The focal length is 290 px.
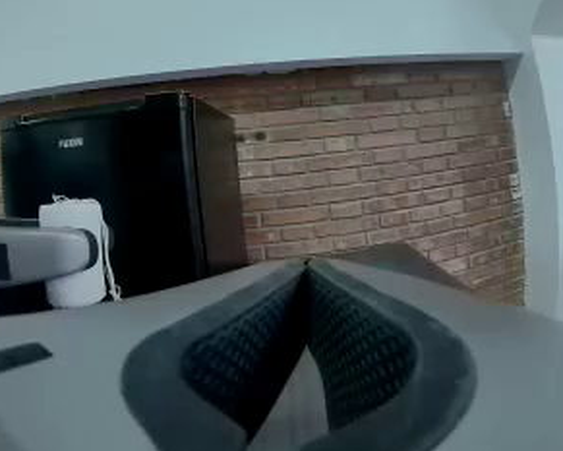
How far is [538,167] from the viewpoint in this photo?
2.987 ft

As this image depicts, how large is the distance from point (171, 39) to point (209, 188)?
0.62m

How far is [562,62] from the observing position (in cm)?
73.2

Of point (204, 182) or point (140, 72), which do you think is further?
point (140, 72)

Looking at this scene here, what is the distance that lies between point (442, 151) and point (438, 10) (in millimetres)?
546

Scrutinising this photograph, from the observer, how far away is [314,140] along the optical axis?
1001mm

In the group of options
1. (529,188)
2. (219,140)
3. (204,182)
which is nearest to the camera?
(204,182)

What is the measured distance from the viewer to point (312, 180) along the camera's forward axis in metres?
1.03

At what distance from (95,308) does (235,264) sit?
2.082 ft

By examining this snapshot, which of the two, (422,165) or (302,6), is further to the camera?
(422,165)

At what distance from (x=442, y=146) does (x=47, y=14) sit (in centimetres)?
163.8

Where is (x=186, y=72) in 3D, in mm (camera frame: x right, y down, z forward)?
(-324, -474, 843)

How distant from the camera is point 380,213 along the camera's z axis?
41.70 inches

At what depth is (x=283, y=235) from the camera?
1077 mm

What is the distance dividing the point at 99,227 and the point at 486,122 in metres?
1.30

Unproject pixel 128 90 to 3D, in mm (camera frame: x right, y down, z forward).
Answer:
(-582, -457, 945)

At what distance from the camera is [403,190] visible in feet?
3.42

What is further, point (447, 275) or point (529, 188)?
point (529, 188)

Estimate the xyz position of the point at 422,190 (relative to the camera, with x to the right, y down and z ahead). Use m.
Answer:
(0.532, -0.107, 1.041)

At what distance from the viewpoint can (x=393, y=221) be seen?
1.07 metres

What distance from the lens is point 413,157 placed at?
39.87 inches

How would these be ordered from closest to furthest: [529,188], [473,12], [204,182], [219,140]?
1. [204,182]
2. [219,140]
3. [473,12]
4. [529,188]

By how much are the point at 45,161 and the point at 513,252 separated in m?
1.57
